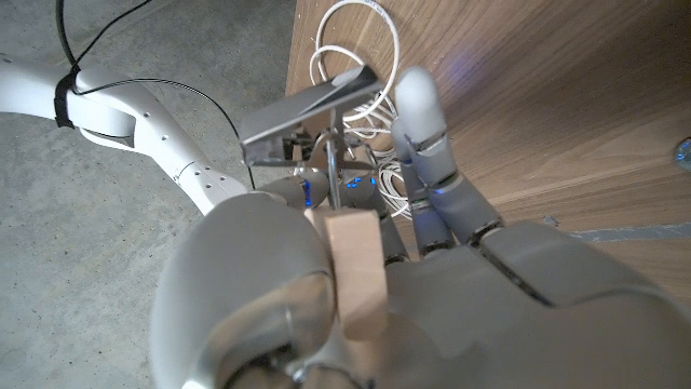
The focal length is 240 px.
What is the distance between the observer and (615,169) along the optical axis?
0.746 ft

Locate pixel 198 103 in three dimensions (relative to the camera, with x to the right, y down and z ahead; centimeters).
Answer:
(-48.2, -30.5, 81.5)

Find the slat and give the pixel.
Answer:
(356, 271)

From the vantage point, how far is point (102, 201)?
69.2 cm

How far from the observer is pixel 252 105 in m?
0.87

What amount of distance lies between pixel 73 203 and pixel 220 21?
71.6 centimetres

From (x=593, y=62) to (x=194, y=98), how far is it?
956 millimetres

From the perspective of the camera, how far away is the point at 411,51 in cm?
28.1

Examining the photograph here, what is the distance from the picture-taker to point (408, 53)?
0.29 meters

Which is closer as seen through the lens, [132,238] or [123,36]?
[132,238]

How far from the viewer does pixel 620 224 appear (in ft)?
0.85

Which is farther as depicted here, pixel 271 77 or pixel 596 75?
pixel 271 77

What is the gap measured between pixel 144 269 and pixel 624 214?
984 millimetres

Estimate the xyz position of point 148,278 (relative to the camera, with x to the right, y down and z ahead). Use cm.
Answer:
(-55.4, 20.5, 69.4)

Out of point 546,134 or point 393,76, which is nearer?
point 546,134

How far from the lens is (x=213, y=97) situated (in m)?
0.83

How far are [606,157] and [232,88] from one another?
953 mm

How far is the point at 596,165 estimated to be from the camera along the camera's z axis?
0.24 metres
